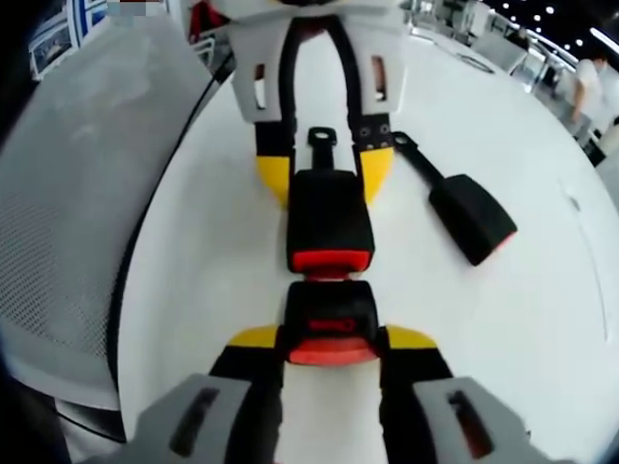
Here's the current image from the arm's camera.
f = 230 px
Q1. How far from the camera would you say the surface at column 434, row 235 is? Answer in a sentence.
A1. Looking through the camera, the surface at column 434, row 235 is about 16.3 cm away.

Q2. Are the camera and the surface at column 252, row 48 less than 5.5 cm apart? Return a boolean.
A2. False

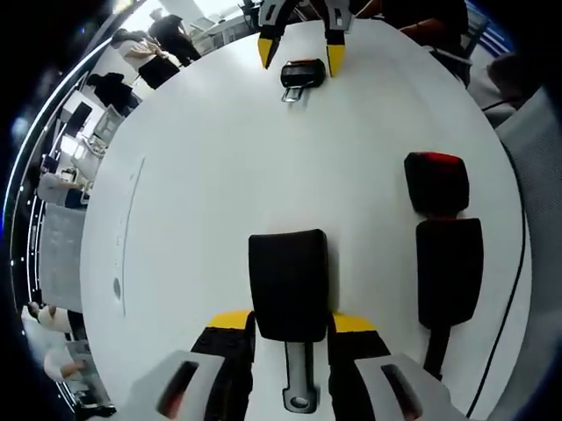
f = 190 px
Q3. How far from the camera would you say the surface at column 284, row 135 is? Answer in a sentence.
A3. Looking through the camera, the surface at column 284, row 135 is about 17.7 cm away.

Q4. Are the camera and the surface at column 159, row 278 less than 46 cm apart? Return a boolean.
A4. True

